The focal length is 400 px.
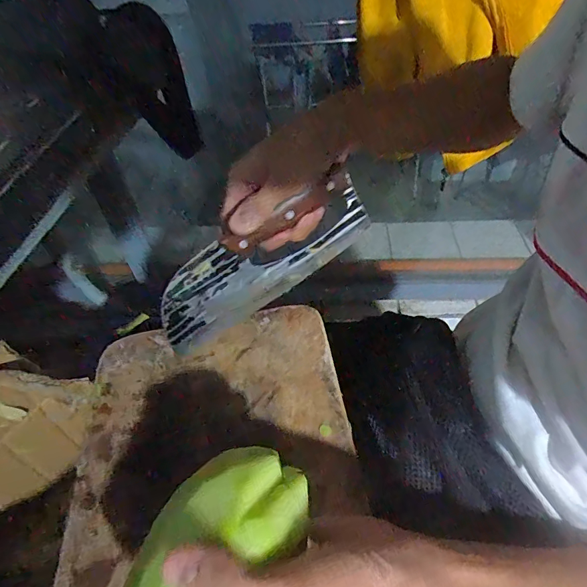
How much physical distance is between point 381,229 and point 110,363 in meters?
0.998

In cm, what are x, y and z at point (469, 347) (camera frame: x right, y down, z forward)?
(15.4, 4.8, 33.3)

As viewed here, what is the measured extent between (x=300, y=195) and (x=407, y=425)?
21.3 cm

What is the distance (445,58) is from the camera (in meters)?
0.553

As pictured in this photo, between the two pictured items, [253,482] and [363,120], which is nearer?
[253,482]

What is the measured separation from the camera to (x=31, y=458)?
0.593 m

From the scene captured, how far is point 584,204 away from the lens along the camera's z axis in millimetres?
253

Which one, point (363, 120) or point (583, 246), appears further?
point (363, 120)

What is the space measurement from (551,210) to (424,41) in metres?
0.381

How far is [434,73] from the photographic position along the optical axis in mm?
567

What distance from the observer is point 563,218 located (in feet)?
0.868

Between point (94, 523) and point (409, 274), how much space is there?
83.8cm

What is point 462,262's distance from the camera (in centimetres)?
102.6

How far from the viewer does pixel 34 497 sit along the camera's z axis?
23.65 inches

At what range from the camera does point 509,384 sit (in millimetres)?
278

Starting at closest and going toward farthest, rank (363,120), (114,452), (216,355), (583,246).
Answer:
1. (583,246)
2. (114,452)
3. (216,355)
4. (363,120)

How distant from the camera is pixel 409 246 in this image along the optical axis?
126.0 centimetres

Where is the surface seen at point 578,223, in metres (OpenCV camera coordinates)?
(0.190, -0.046, 0.256)

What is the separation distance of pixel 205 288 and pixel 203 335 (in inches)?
2.58

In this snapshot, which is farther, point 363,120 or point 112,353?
point 363,120

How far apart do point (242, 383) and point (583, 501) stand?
28.4cm

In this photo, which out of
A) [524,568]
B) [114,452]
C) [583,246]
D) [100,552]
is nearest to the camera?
[524,568]

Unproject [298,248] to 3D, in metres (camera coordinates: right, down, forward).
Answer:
(0.005, -0.041, 0.380)
